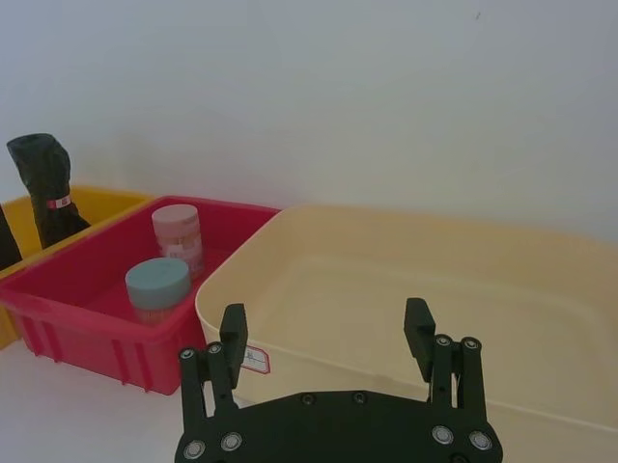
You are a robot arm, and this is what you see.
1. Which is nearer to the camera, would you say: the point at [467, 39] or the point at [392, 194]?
The point at [467, 39].
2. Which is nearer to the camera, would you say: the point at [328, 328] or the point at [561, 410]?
The point at [561, 410].
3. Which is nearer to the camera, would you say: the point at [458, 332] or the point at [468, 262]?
The point at [458, 332].
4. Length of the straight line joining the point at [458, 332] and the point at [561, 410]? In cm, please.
10 cm.
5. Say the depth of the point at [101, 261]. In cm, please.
42 cm.
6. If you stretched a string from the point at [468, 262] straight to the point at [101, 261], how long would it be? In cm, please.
41 cm.
